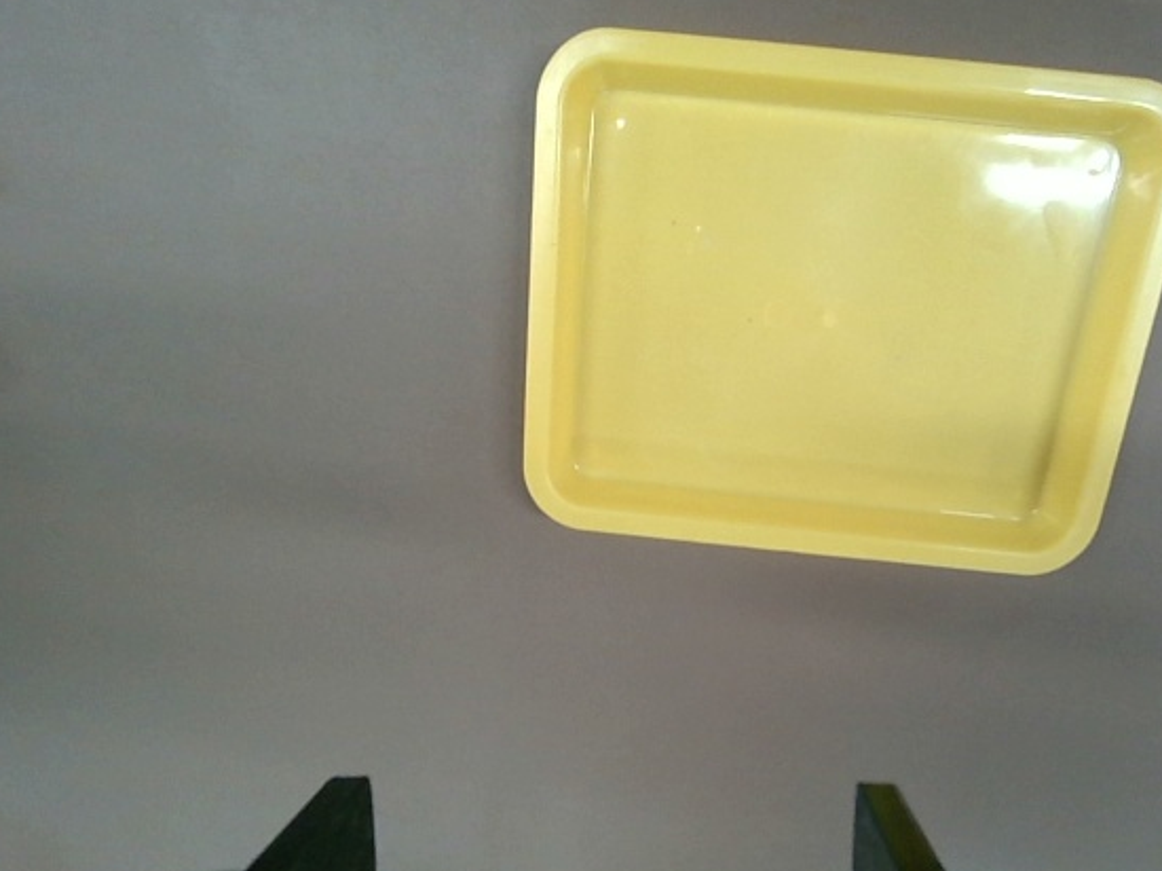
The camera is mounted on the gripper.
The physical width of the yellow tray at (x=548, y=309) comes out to 33.5 centimeters.
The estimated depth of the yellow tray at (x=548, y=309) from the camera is 44.7 centimeters.
